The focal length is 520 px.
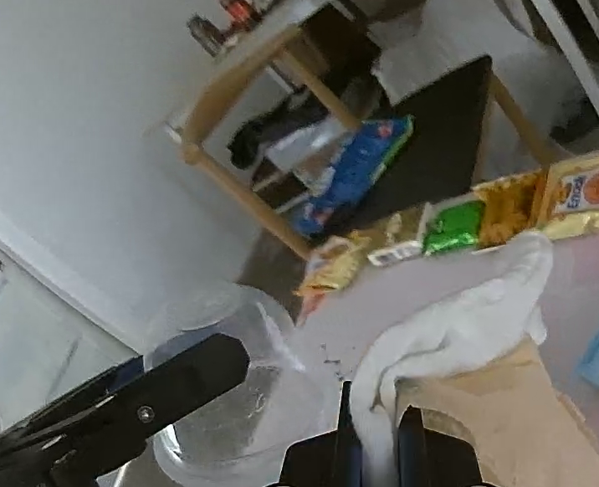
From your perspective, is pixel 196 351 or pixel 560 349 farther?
pixel 560 349

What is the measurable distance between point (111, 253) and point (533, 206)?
189.5cm

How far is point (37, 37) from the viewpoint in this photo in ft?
6.406

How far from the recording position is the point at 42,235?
1.865 meters

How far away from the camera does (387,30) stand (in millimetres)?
1614

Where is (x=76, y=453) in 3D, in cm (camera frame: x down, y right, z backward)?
(6.8, -7.7, -15.1)

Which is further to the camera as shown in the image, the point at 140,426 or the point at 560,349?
the point at 560,349

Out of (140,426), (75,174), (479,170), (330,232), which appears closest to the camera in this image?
(140,426)

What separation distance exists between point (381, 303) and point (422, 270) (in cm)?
5.6

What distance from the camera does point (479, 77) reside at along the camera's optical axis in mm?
876

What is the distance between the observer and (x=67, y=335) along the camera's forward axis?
75.70 inches

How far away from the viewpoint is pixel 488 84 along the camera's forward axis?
0.864 metres

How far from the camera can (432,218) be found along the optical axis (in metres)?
0.537

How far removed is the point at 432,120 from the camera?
0.894m

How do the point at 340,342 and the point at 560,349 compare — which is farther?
the point at 340,342

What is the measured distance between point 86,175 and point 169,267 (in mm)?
539

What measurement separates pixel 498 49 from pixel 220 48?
881mm

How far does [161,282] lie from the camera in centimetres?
216.1

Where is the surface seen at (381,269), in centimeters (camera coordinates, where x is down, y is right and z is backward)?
(3.0, 9.3, -57.6)

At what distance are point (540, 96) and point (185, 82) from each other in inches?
65.94

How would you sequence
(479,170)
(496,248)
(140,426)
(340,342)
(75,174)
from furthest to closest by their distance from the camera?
1. (75,174)
2. (479,170)
3. (340,342)
4. (496,248)
5. (140,426)

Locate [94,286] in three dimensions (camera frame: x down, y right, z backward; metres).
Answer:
(0.161, -0.838, -1.965)

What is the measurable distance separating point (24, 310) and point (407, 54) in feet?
5.519
